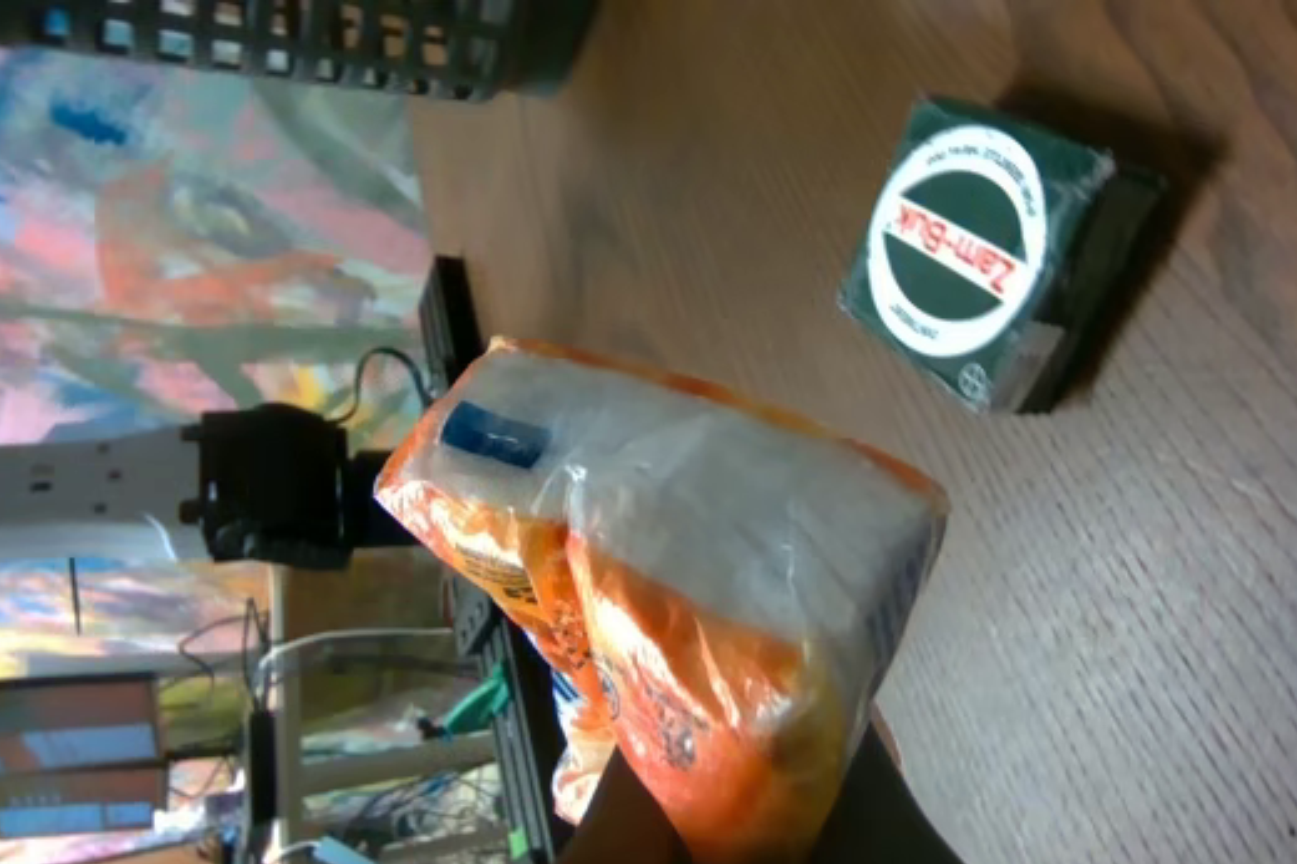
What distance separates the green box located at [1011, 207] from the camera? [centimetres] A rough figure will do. 19 centimetres
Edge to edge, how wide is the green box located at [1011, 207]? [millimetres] 65 millimetres
